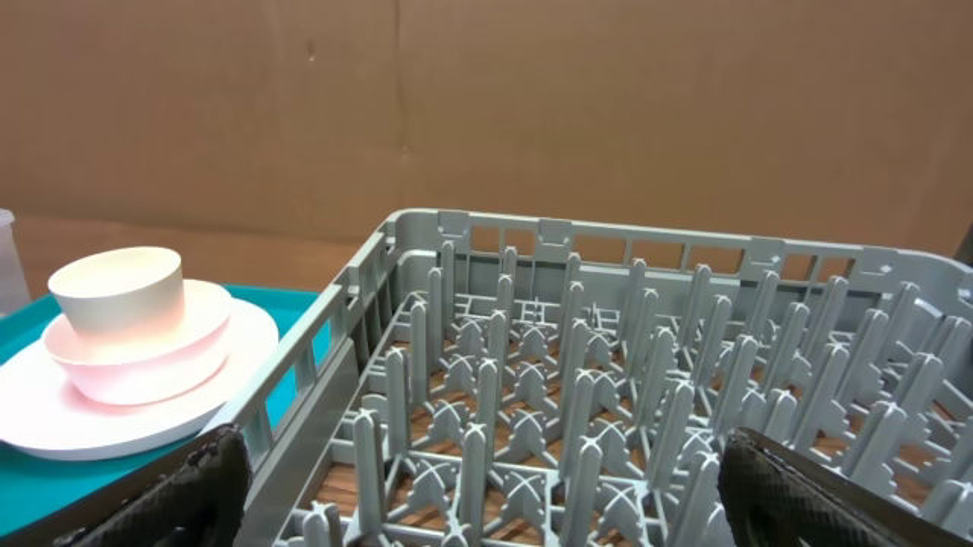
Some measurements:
Prompt: find the forward offset of the teal tray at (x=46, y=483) from the fingertips along the approach axis
(Unit: mm) No need to be exact. Format: JSON
Response: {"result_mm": 139}

Prompt: Along the tool's up/down axis, how far is the teal tray from the gripper's pointing line? (Unit: mm) No need to be exact. Format: JSON Use signs: + is up.
Response: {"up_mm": -165}

Prompt: How far forward until the jaws are level with the dish rack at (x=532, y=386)? (Unit: mm) No need to be exact. Format: JSON
Response: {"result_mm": 224}

